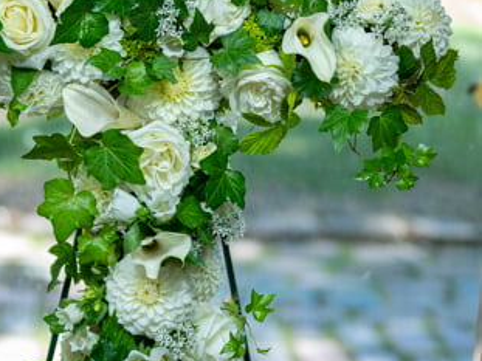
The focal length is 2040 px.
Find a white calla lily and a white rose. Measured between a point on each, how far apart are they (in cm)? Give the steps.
White calla lily: at (95, 110), depth ≈ 170.0 cm
White rose: at (161, 165), depth ≈ 168.4 cm
Gap across the image ≈ 7.2 cm
Depth gap = 170.0 − 168.4 = 1.6 cm
Distance = √(gap across the image² + depth gap²) = √(7.2² + 1.6²) = 7.4 cm
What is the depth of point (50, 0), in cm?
171.3
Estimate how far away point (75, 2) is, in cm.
168.1
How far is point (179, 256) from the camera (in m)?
1.713
